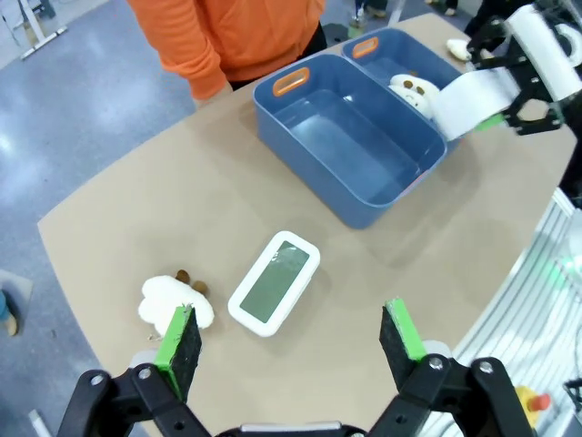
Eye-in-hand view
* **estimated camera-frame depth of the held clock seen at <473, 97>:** 27 cm
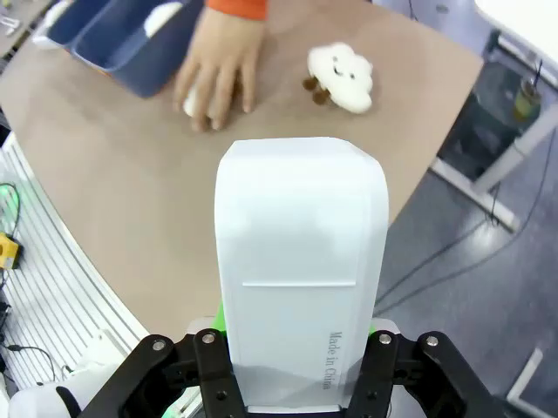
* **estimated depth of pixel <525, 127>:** 77 cm
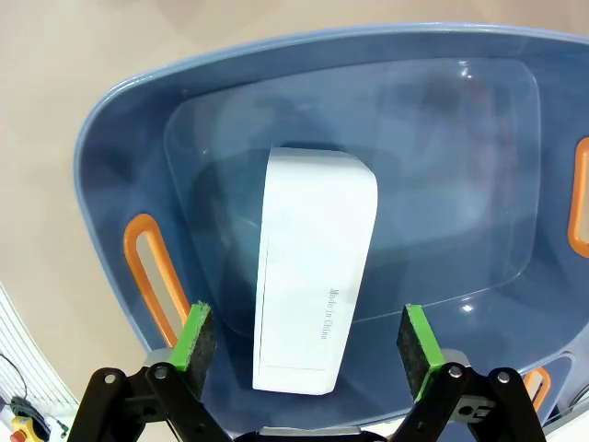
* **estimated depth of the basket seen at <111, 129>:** 12 cm
